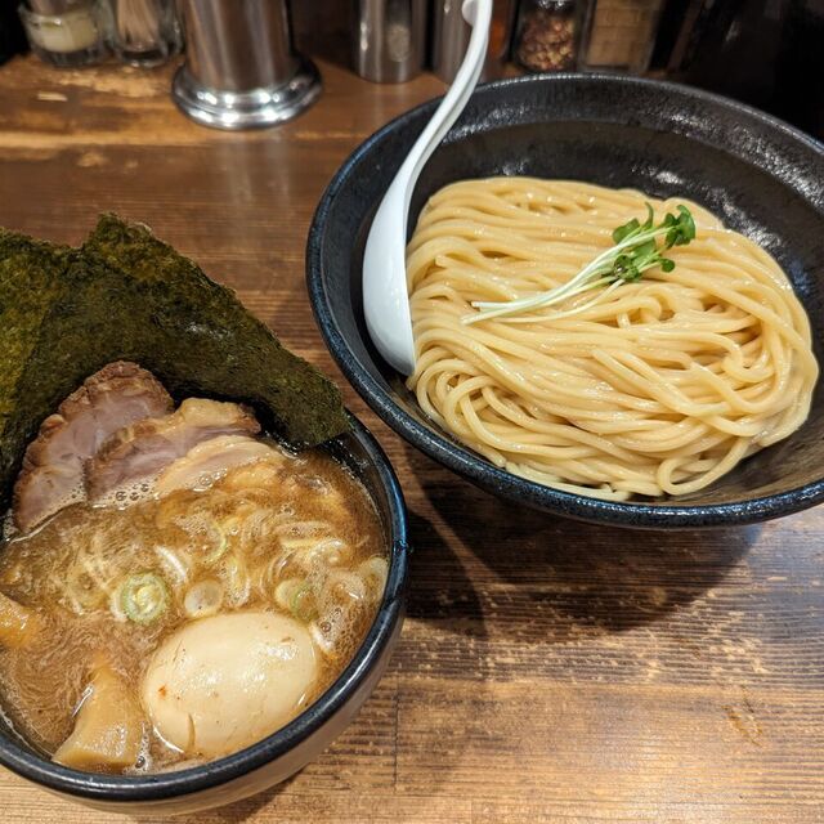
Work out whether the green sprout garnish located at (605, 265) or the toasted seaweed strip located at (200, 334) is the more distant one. the green sprout garnish
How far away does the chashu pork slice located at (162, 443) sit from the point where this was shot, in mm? 381 millimeters
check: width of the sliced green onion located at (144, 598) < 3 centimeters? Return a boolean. true
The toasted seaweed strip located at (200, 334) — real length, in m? 0.104 meters
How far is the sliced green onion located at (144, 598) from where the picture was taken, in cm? 36.2 centimeters
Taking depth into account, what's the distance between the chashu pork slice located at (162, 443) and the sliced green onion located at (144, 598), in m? 0.053 meters
